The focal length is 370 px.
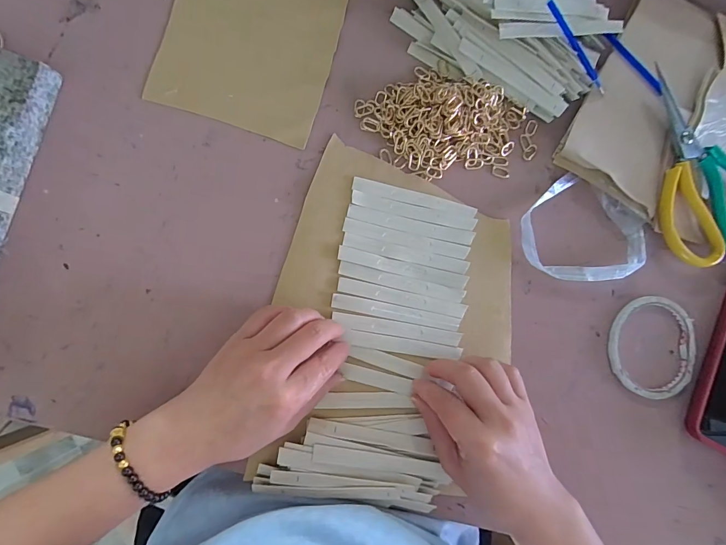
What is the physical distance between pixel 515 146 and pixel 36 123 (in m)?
0.418

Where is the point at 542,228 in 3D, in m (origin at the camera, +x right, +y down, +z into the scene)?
(0.170, -0.042, 0.346)

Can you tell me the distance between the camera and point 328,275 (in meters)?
0.323

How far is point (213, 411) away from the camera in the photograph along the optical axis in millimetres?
247

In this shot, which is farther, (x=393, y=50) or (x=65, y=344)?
(x=393, y=50)

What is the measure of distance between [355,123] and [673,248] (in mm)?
324

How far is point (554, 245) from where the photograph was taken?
1.138ft

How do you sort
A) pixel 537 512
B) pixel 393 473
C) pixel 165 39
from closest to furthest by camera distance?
pixel 537 512, pixel 393 473, pixel 165 39

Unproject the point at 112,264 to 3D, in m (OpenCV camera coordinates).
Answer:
(-0.209, -0.007, 0.309)

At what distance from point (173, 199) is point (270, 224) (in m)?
0.085

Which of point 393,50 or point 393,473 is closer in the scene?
point 393,473

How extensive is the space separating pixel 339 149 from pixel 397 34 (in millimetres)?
130

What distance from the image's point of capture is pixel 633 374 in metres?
0.340

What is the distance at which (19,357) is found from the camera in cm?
29.6

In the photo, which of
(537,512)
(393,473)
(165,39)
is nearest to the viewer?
(537,512)

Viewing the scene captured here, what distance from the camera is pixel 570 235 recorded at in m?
0.352

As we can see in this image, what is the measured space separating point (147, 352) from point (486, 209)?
32.3 cm

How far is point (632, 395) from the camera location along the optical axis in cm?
34.0

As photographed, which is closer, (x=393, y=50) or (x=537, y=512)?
(x=537, y=512)

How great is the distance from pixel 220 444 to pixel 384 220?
216 millimetres

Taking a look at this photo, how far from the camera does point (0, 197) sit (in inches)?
11.42

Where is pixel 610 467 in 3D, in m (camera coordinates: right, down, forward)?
(0.229, 0.180, 0.337)

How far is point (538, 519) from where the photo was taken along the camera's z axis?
10.00 inches
